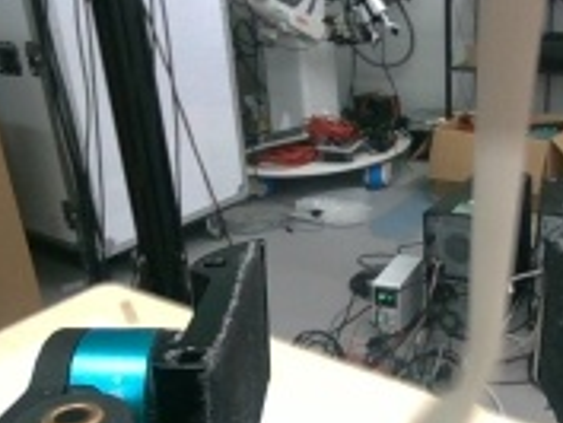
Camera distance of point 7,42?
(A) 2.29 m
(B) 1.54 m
(A)
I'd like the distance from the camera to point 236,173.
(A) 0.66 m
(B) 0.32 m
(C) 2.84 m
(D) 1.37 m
(C)
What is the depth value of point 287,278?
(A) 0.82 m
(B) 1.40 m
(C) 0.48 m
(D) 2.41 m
(D)
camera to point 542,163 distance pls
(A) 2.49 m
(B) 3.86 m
(A)
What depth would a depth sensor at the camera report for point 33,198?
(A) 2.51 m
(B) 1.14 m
(A)
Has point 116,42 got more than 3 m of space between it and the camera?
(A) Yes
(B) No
(B)
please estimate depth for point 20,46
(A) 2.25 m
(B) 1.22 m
(A)
